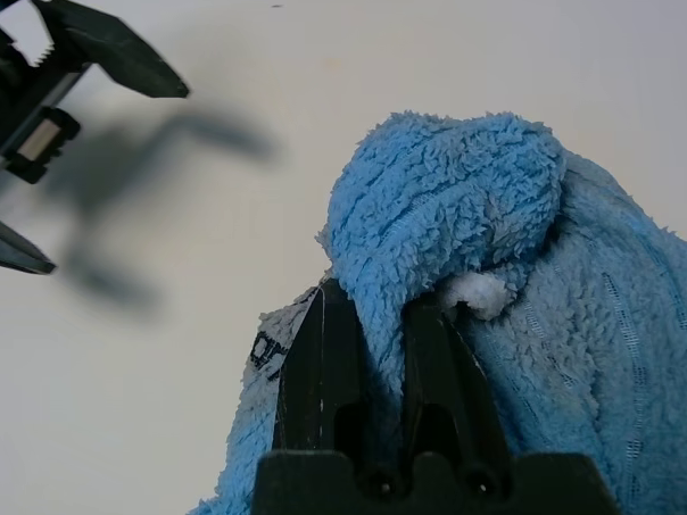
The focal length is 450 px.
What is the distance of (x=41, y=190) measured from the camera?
9.90 inches

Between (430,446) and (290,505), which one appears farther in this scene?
(430,446)

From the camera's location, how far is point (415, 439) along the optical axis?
8.8 cm

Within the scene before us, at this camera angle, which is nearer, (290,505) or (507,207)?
(290,505)

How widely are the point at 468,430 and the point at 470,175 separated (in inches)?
2.30

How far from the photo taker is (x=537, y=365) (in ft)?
0.36

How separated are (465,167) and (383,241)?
27mm

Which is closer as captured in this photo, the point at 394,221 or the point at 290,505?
the point at 290,505

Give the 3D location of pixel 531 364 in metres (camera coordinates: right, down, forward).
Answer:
(0.046, 0.026, 0.110)

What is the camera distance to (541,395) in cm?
10.8

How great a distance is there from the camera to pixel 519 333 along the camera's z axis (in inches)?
4.49

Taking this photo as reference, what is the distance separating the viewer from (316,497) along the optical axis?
62 millimetres

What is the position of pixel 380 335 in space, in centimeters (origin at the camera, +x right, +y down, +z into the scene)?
(0.8, 1.8, 10.1)

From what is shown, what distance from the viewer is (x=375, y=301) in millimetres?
102

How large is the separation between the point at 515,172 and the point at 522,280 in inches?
1.11

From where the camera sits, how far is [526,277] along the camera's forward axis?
0.12m

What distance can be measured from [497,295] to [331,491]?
0.230ft
